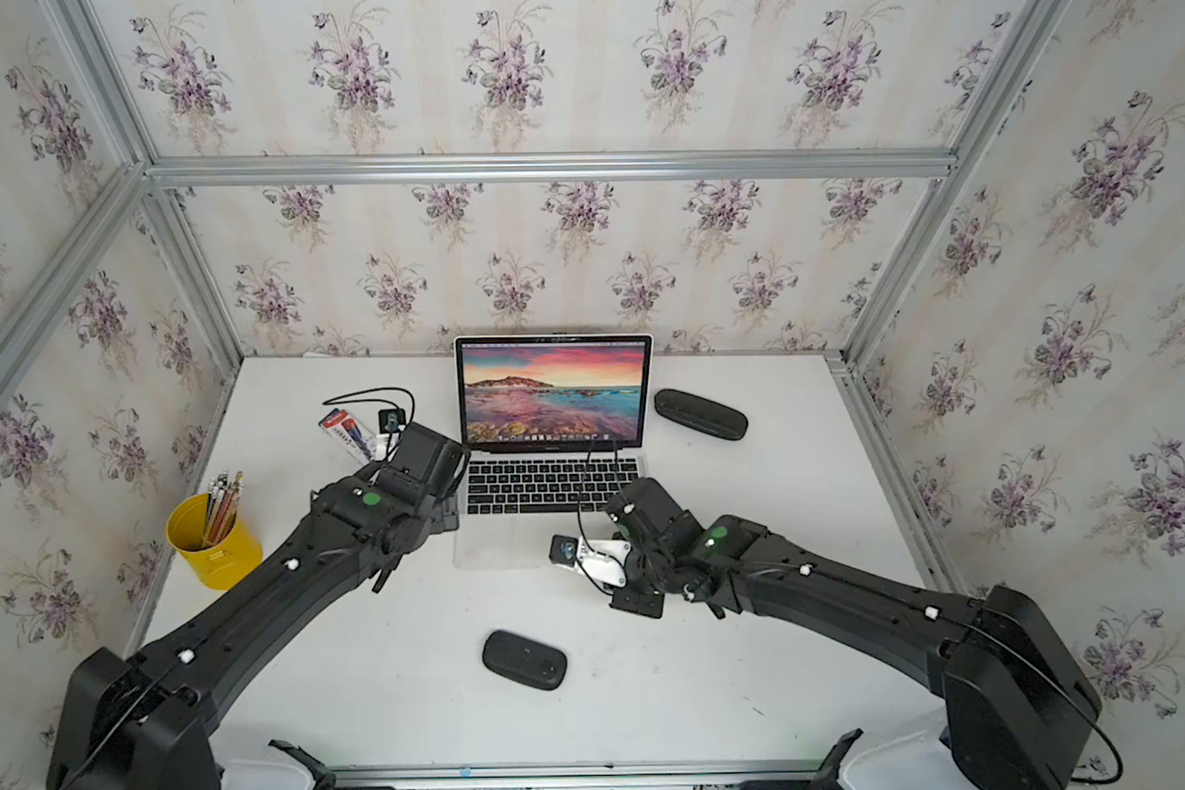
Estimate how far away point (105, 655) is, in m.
0.43
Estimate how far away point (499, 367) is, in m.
1.01
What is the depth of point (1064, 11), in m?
0.80
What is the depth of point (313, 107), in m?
0.92
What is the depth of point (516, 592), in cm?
94.3
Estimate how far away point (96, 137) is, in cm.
87.6
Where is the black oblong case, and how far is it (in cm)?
(711, 417), 110.3 cm
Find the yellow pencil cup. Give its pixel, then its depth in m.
(184, 522), 0.894 m
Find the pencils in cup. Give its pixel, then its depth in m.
(227, 488), 0.837 m
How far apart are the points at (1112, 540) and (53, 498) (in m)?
1.28
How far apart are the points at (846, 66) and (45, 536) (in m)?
1.20
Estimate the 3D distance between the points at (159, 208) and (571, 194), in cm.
63.0
